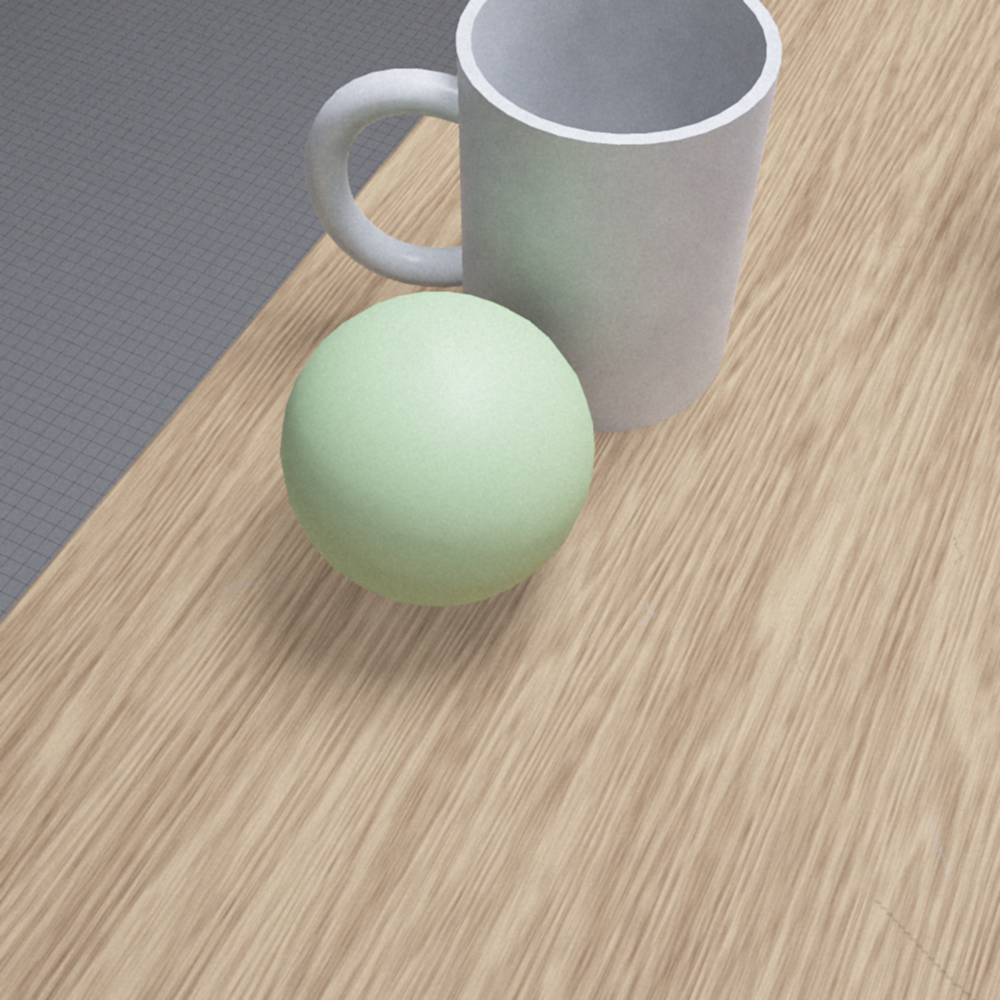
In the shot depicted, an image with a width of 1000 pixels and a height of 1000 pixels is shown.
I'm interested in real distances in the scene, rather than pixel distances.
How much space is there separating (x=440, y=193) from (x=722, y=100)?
3.97 inches

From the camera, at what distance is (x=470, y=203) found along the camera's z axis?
31.2 centimetres

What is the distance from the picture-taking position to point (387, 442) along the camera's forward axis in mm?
265

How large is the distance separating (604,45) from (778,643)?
0.15 metres

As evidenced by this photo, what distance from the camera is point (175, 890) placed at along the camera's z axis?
0.27 m

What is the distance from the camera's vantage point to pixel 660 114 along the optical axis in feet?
1.12

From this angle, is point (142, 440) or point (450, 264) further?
point (142, 440)

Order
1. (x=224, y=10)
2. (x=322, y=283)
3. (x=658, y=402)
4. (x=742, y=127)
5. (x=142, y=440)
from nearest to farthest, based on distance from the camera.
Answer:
(x=742, y=127), (x=658, y=402), (x=322, y=283), (x=142, y=440), (x=224, y=10)

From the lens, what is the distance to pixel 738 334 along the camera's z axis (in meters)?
0.36

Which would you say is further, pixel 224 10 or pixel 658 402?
pixel 224 10

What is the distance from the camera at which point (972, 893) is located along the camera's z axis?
0.27 m

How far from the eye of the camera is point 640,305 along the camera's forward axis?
1.014 feet

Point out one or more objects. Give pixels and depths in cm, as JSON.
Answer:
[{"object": "ball", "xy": [437, 449], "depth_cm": 26.4}]

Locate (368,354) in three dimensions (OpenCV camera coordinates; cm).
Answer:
(-2.6, -2.9, 27.2)

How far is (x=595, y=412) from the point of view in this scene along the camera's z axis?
1.108ft

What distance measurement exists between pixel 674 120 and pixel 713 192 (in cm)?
5.9

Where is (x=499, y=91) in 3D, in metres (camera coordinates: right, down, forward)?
(0.000, -0.096, 0.326)

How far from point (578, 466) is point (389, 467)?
4.1cm
